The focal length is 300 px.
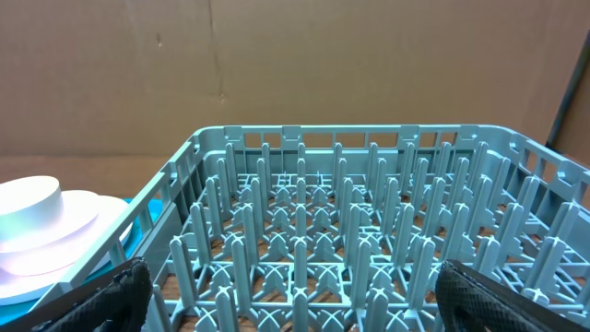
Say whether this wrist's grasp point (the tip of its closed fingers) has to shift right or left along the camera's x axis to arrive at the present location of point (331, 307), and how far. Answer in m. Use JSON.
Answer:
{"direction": "right", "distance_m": 0.035}

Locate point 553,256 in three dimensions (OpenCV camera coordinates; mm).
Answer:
(235, 83, 267)

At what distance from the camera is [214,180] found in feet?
1.27

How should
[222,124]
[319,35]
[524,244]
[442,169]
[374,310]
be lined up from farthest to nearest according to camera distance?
[222,124] > [319,35] > [442,169] > [524,244] > [374,310]

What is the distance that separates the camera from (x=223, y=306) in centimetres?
20.6

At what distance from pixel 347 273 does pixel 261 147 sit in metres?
0.23

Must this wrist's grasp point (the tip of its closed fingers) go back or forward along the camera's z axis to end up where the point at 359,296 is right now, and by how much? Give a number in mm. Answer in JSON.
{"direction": "forward", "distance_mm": 168}

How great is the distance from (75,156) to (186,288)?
21.61 inches

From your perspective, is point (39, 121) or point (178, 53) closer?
point (178, 53)

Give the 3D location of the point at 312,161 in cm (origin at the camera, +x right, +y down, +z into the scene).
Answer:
(3.3, -0.5, 48.6)

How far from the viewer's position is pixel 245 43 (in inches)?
21.03

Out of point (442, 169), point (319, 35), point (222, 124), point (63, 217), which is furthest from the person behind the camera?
point (222, 124)

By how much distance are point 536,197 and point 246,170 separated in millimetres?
414

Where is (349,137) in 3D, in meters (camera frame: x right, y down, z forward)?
(0.100, -0.047, 0.521)

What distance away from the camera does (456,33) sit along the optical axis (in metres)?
0.52

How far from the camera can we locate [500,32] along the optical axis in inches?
20.23

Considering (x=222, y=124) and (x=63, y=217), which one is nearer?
(x=63, y=217)

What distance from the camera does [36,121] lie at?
2.011 feet

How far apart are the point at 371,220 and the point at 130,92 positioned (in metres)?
0.51

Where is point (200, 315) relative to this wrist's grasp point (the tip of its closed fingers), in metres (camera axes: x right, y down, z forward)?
(-0.084, 0.104, 0.178)

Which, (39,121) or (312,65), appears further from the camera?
(39,121)

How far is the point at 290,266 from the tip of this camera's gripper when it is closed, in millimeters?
237

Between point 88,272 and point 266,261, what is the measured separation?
17.2 centimetres

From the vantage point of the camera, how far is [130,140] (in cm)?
62.5

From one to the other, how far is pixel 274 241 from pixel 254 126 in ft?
0.66

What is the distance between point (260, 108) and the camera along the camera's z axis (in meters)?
0.59

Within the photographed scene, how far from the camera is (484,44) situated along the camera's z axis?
1.715 feet
